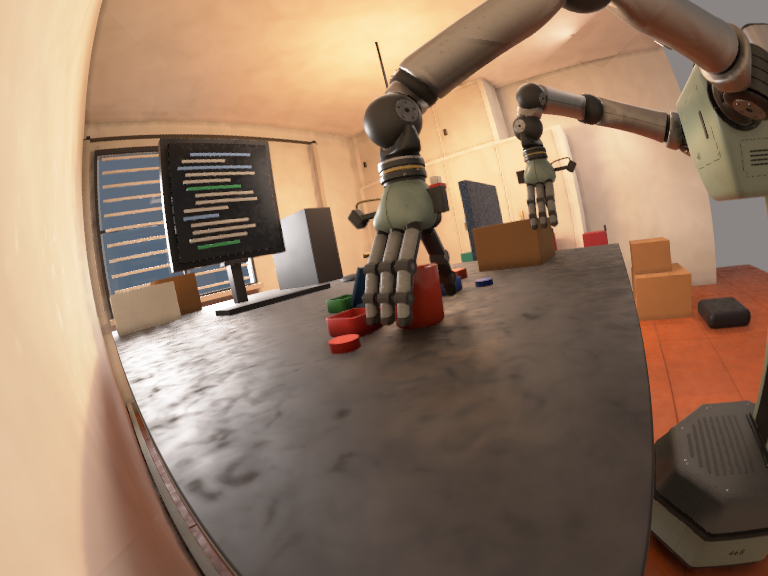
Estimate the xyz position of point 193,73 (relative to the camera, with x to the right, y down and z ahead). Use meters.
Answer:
(-1.562, -1.759, 1.935)

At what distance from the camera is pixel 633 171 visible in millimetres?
2620

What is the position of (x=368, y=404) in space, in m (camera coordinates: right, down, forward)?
(-0.011, 0.080, 0.213)

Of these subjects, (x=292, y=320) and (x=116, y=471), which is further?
(x=292, y=320)

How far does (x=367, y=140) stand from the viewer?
4253 millimetres

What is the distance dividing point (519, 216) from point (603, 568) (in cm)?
347.5

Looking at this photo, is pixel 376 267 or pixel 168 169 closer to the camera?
pixel 376 267

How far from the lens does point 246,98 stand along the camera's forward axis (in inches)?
103.89

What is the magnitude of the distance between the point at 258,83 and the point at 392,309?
3064mm

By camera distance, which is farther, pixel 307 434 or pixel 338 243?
pixel 338 243

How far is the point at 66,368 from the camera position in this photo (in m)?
0.290

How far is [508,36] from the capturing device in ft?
0.949

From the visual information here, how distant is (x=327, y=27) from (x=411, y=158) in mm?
2416

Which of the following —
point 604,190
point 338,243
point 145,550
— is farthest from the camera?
point 338,243

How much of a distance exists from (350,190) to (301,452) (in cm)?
450.7

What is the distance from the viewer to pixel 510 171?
10.139ft

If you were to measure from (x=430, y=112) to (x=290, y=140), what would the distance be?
173.6 centimetres

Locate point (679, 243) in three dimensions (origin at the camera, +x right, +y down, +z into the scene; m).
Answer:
(3.156, -0.475, 2.435)

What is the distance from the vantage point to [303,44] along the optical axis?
2039 mm

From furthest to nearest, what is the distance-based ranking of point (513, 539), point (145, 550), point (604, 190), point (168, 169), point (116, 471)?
1. point (604, 190)
2. point (168, 169)
3. point (116, 471)
4. point (145, 550)
5. point (513, 539)

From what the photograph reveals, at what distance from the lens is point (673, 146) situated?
58.9 cm

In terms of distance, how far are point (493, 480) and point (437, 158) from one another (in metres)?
3.950

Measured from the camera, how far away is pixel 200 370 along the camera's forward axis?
1.212 feet
